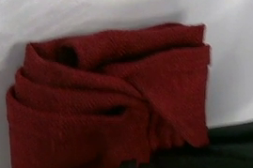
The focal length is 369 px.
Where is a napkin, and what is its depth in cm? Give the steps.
Position in the image: (93, 113)
Opposite edges: (11, 140), (204, 113)
Span in pixels = √((204 − 11)² + (140 − 113)²) = 195 px
Physical span ≈ 7.8 cm
Distance from the camera = focal length × physical span / span in pixels = 369 × 7.8 / 195 = 14.8 cm
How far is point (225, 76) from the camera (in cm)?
21.2
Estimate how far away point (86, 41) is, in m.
0.133
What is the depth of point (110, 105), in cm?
14.0
